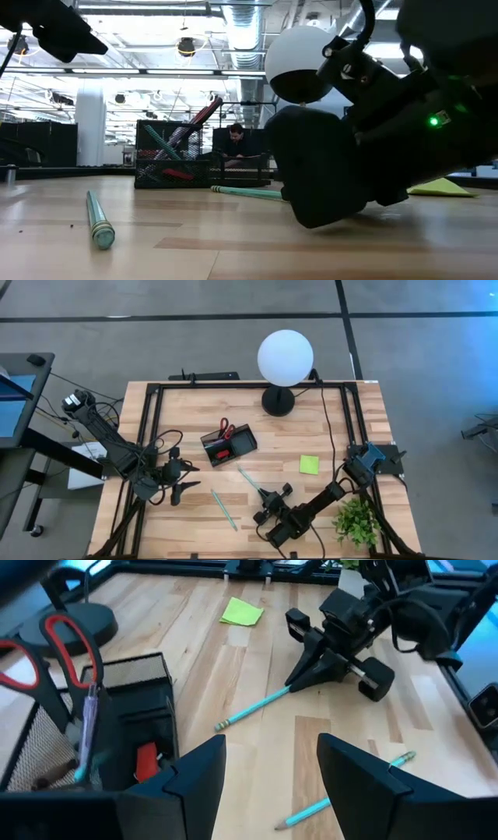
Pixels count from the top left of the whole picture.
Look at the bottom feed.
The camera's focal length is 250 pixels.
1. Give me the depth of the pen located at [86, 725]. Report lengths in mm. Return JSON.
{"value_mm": 207}
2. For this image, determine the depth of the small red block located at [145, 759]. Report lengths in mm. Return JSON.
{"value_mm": 270}
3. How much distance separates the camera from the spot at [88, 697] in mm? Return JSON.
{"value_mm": 214}
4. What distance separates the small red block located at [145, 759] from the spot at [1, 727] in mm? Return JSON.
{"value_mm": 215}
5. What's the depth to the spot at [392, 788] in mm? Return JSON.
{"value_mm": 61}
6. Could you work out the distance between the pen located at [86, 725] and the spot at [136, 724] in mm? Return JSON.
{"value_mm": 81}
